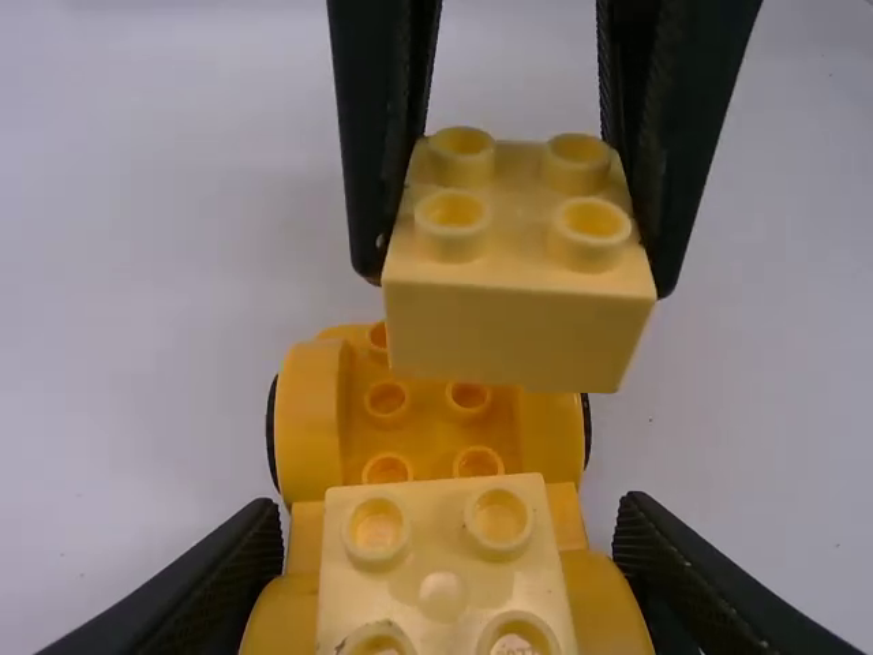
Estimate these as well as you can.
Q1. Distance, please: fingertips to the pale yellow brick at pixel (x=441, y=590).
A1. 2.6 centimetres

